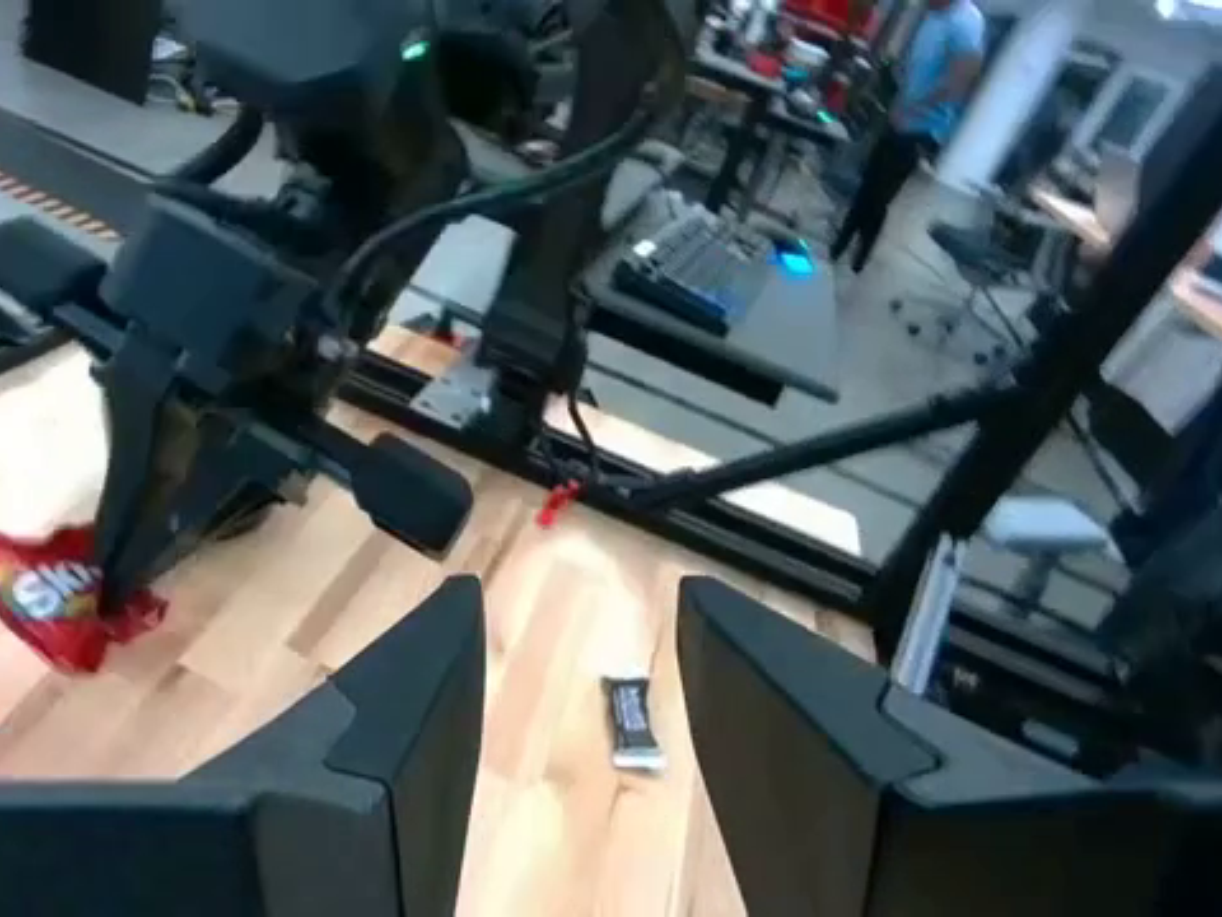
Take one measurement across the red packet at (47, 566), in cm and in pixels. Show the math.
Actual size: about 3.8 cm
Opposite edges: (3, 622), (78, 528)
Size in the image = sqrt((78 - 3)^2 + (622 - 528)^2) = 120 px
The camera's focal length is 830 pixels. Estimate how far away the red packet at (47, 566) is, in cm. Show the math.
Depth = focal length * actual size / size in the image = 830 * 3.8 / 120 = 26.3 cm
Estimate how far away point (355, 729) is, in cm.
6.6
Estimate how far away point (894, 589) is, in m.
0.685
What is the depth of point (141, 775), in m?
0.410
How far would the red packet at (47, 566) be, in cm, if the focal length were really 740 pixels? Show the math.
Depth = focal length * actual size / size in the image = 740 * 3.8 / 120 = 23.4 cm
